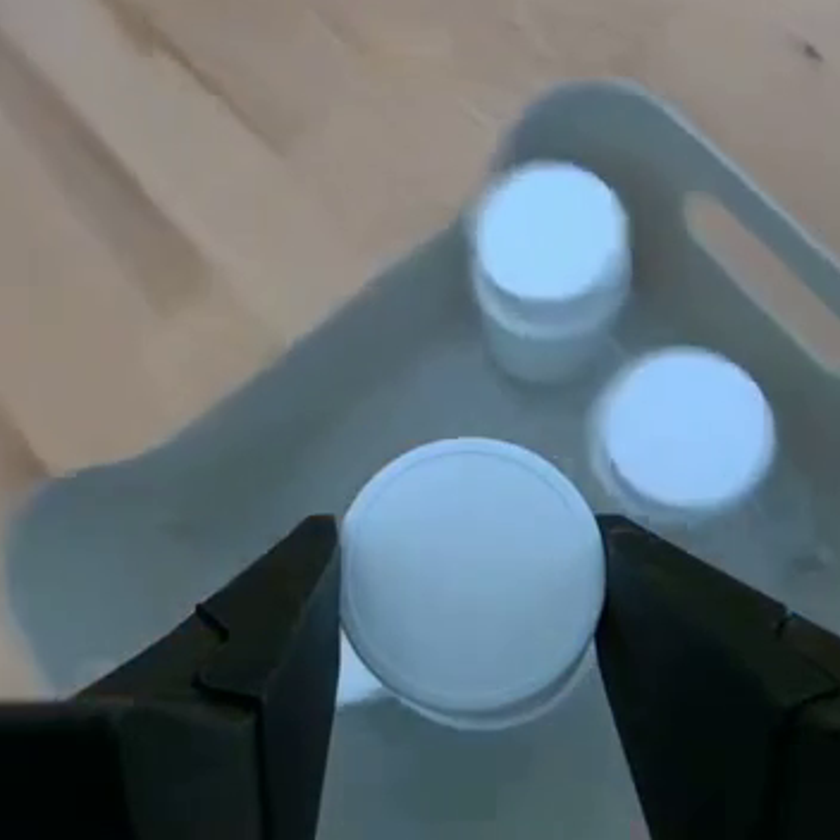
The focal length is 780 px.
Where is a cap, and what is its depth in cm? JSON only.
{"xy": [468, 530], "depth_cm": 9.9}
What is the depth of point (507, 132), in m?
0.273
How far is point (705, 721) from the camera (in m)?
0.071
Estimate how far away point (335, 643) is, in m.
0.089
